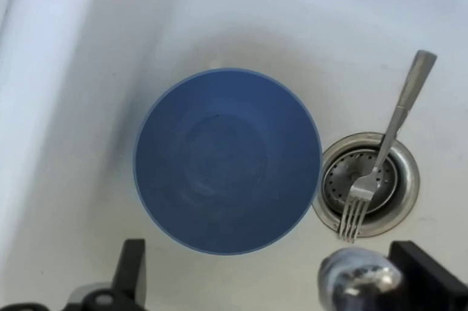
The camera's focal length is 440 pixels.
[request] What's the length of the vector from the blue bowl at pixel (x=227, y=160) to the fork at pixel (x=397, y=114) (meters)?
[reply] Roughly 0.178 m in a straight line.
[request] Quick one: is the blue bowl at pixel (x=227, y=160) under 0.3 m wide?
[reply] Yep
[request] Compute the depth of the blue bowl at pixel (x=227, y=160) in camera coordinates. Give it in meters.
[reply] Roughly 0.465 m.
